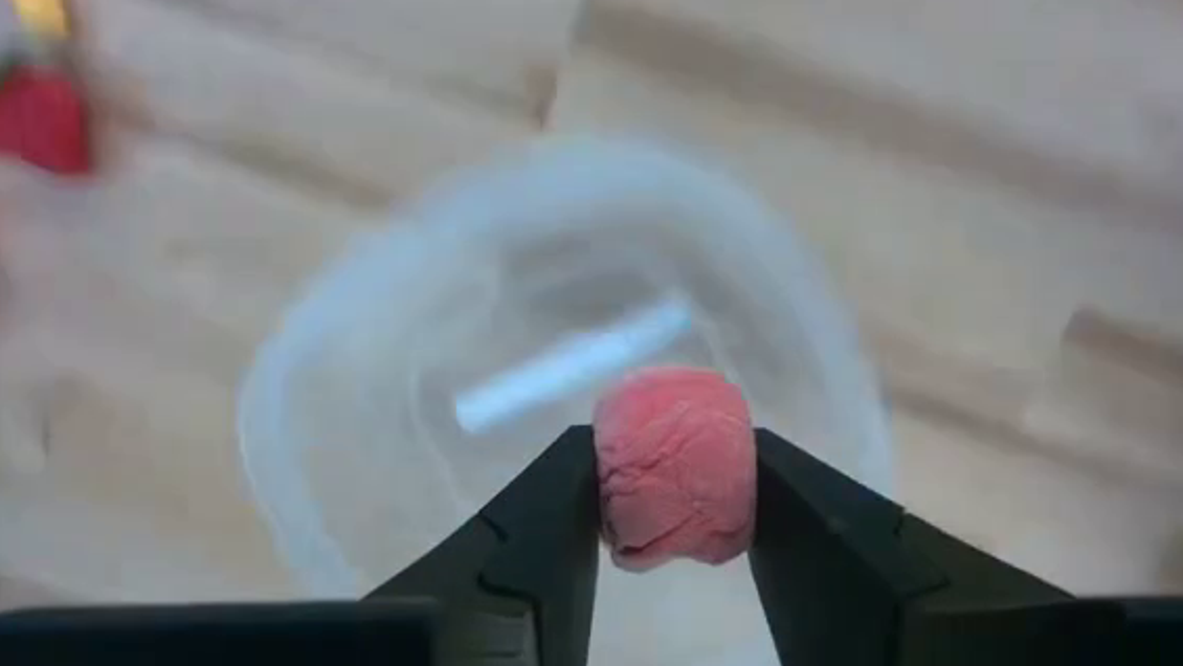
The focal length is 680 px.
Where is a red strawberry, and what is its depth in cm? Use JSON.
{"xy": [26, 118], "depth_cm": 21.4}
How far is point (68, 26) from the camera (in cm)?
21.3
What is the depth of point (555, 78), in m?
0.212
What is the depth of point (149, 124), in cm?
22.0
